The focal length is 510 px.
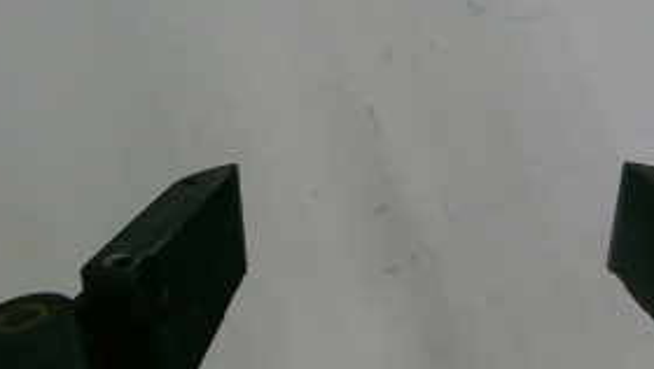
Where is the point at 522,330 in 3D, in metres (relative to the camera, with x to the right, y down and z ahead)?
(0.087, 0.065, 0.219)

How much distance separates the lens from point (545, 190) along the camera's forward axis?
22.3 centimetres

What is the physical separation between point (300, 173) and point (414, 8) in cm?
9.4

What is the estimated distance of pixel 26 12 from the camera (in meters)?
0.24

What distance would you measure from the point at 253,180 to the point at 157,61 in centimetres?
7.0

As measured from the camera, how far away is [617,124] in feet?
0.73

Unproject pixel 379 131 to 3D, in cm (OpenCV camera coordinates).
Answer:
(2.4, -2.4, 22.9)

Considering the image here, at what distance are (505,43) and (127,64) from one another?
0.17 meters

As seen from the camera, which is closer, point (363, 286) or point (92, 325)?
point (92, 325)

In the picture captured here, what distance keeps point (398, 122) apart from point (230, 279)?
149 mm

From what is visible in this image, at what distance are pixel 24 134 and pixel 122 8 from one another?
2.78 inches

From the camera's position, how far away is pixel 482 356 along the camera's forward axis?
0.720ft

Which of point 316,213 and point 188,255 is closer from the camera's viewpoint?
point 188,255

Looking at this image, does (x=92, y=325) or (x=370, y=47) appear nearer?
(x=92, y=325)

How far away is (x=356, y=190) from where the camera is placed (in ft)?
0.75

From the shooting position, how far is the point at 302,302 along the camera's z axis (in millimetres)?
225

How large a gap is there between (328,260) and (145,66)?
0.394ft

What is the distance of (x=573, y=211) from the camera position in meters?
0.22

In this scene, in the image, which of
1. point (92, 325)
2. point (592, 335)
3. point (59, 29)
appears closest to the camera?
point (92, 325)

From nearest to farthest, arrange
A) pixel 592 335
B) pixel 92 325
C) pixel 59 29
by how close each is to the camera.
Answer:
pixel 92 325, pixel 592 335, pixel 59 29

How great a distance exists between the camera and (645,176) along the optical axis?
86 millimetres

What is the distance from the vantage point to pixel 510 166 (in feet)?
0.74

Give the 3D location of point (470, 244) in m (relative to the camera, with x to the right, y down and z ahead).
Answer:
(0.065, 0.027, 0.223)
